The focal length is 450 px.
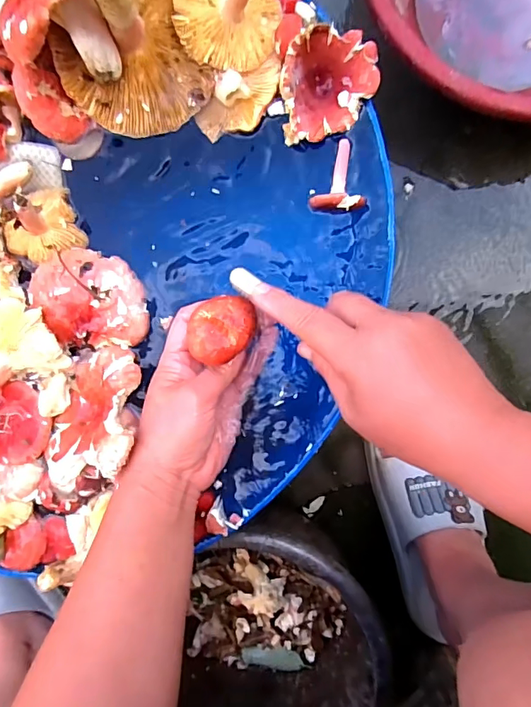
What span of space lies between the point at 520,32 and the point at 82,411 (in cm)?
59.6

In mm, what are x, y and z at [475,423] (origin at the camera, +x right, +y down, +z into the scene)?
(114, 38, 245)

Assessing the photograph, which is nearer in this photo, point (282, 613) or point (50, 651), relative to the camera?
point (50, 651)

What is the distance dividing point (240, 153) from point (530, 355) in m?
0.40

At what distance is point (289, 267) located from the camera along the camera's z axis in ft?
1.16

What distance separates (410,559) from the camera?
522 mm

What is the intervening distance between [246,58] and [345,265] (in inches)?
6.70

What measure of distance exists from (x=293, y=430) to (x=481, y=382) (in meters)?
0.15

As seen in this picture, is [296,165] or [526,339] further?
[526,339]

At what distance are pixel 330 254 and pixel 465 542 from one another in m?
0.33

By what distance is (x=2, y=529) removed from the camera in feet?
1.25

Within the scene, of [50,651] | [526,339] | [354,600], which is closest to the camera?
[50,651]

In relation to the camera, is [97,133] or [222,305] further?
[97,133]

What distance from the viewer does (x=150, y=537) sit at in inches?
11.99

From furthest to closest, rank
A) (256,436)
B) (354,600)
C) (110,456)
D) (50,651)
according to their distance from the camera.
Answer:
(354,600), (256,436), (110,456), (50,651)

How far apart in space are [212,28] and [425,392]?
11.62 inches

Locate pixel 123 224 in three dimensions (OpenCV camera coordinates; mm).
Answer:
(-114, -103, 361)

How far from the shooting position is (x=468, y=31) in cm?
50.4

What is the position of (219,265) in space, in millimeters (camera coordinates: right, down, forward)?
(-36, -70, 357)

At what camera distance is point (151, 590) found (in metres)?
0.29

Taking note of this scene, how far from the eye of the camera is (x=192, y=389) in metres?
0.33

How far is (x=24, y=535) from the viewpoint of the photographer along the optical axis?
1.257 ft

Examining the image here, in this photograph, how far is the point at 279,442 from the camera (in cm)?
35.8
